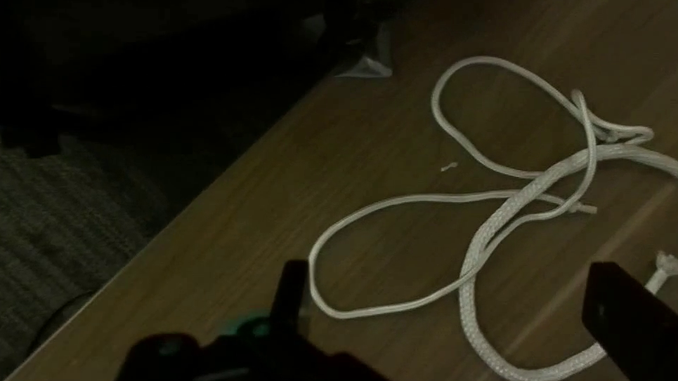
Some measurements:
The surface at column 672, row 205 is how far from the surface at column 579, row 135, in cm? I get 11.8 cm.
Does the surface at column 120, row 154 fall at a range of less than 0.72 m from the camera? no
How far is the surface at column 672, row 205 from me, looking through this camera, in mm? It's 478 mm away.
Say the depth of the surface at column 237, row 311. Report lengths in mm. Looks like 436 mm.
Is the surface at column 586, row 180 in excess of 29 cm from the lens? yes
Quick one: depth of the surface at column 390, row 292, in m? Its depth is about 0.450 m.
